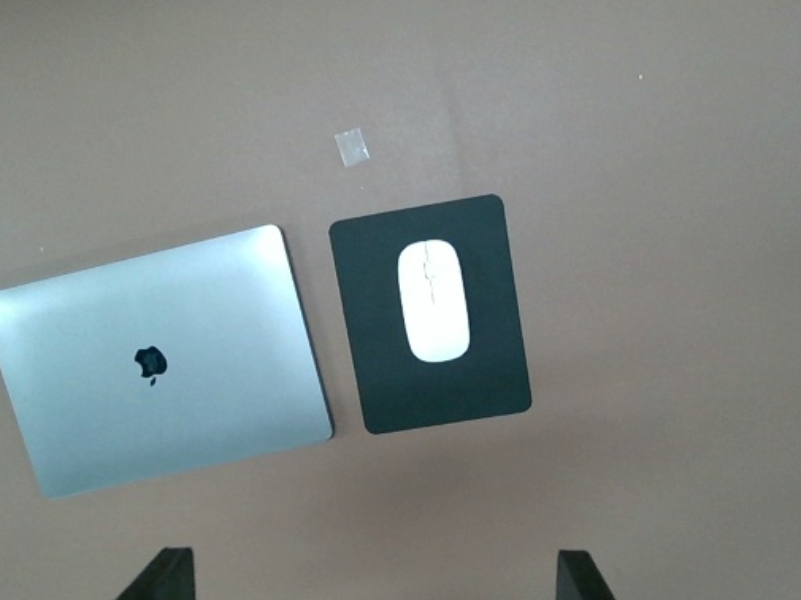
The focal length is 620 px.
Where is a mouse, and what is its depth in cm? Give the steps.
Pixel: (433, 302)
Edges: (424, 240), (441, 361)
Size in pixels = √((441 - 424)² + (361 - 240)²) = 122 px
Physical size ≈ 11.5 cm
Distance = focal length × physical size / size in pixels = 620 × 11.5 / 122 = 58.4 cm
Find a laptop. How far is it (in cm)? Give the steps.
Pixel: (159, 364)
Edges: (12, 402), (306, 330)
Size in pixels = √((306 - 12)² + (402 - 330)²) = 303 px
Physical size ≈ 30.3 cm
Distance = focal length × physical size / size in pixels = 620 × 30.3 / 303 = 62.0 cm
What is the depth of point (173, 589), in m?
0.138
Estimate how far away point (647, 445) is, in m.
0.591
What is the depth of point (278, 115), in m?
0.558
